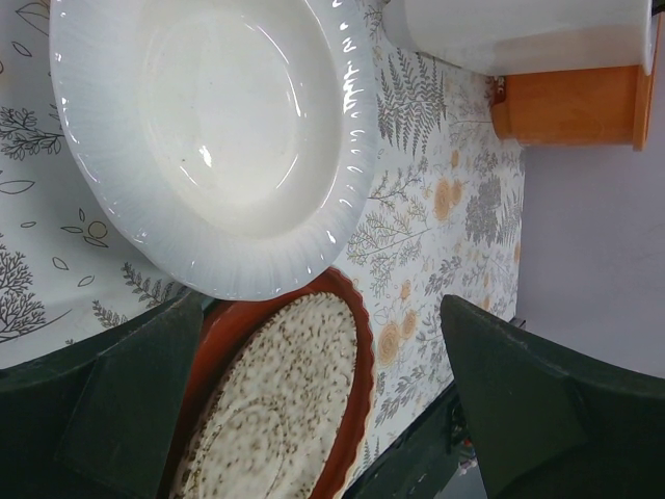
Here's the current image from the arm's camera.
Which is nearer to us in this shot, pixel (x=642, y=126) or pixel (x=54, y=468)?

Looks like pixel (x=54, y=468).

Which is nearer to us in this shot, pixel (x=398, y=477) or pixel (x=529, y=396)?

Looks like pixel (x=529, y=396).

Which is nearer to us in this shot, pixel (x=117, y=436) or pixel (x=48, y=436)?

Looks like pixel (x=48, y=436).

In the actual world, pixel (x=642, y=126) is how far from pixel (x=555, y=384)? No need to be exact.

roughly 51cm

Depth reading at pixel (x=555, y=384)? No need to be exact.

Its depth is about 8cm.

